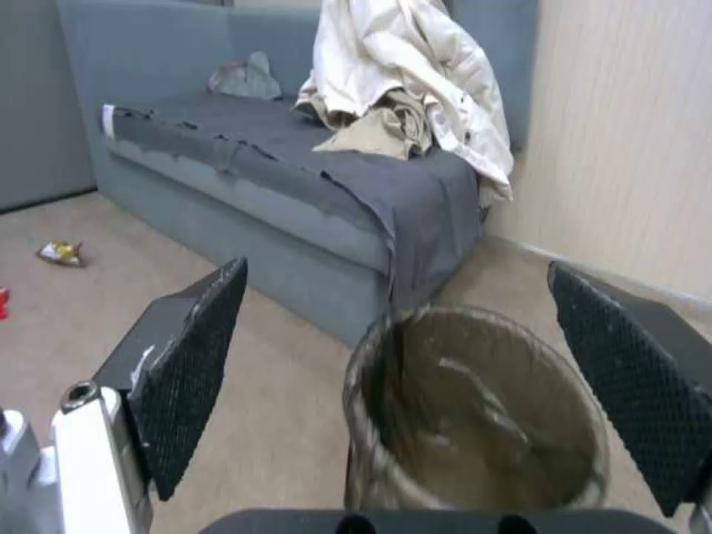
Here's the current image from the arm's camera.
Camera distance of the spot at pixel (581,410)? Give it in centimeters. I'd say 35.8 centimeters.
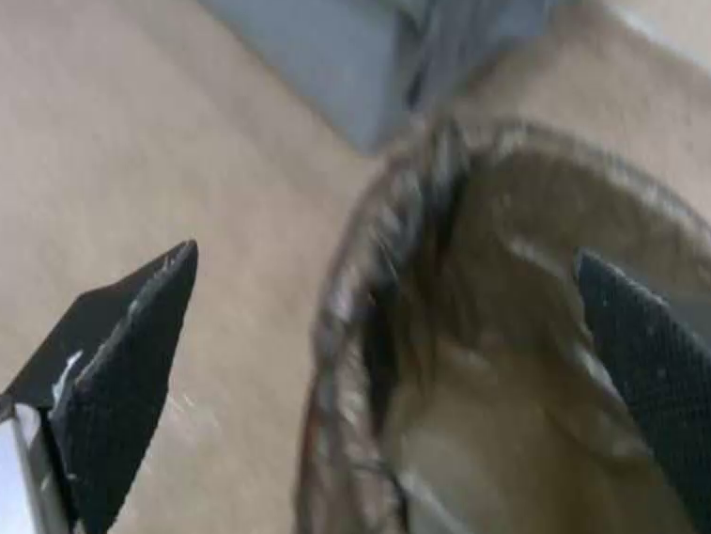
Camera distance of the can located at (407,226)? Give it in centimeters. I'd say 21.5 centimeters.
